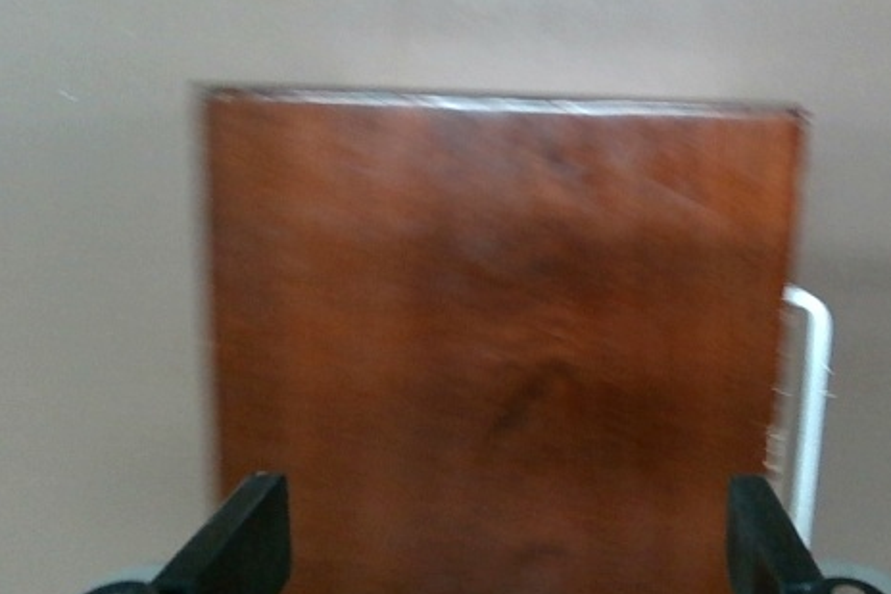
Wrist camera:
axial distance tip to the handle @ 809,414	25 centimetres
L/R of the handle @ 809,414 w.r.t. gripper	Right
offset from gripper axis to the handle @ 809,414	Right by 15 centimetres, then down by 7 centimetres
